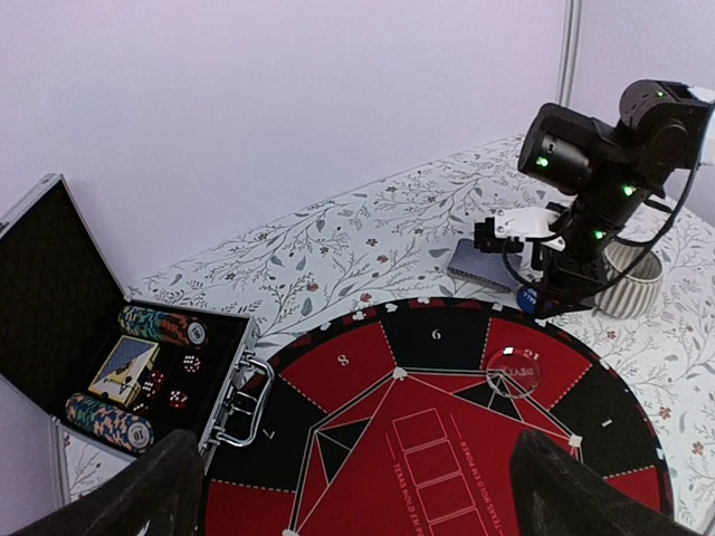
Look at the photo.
Determine the axial distance between the fingertips and the case near 63,298. I need it in cm. Roughly is fine. Digits only.
Answer:
24
Tell me which way, left or right, the TCP should go for the cup.
Answer:
right
Is the case near 63,298 located at the right of the gripper, in this picture? Yes or no?
Answer:
No
After going 40 centimetres forward, am I still short of the cup? Yes or no?
Answer:
No
